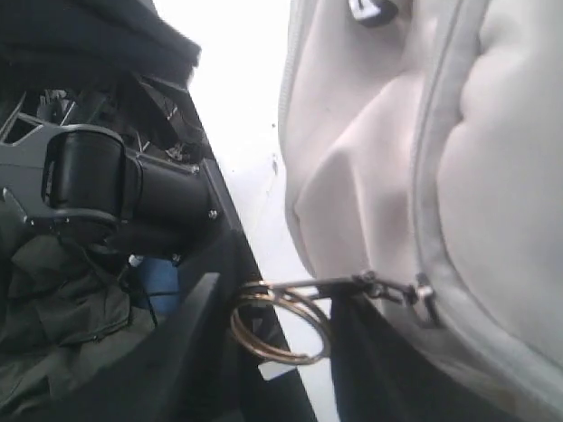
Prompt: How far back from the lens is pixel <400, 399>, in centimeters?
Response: Around 6.7 centimeters.

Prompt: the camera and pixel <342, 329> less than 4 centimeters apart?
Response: No

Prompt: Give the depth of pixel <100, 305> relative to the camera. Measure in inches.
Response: The depth is 38.1 inches.

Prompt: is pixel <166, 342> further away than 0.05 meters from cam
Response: Yes

